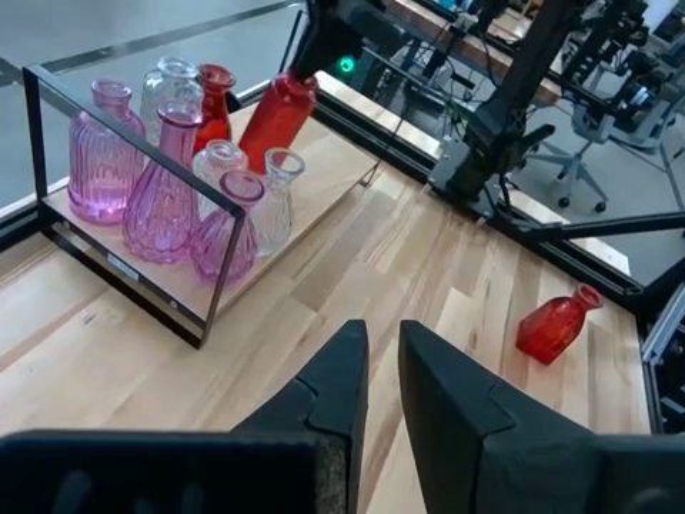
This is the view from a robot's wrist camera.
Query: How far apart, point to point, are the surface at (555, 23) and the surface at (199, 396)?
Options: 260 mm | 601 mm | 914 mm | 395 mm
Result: 601 mm
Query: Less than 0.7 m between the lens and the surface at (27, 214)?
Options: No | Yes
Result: Yes
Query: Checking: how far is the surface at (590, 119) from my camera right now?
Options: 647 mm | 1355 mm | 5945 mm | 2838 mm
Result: 2838 mm
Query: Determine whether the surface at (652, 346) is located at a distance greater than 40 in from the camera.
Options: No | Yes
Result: No
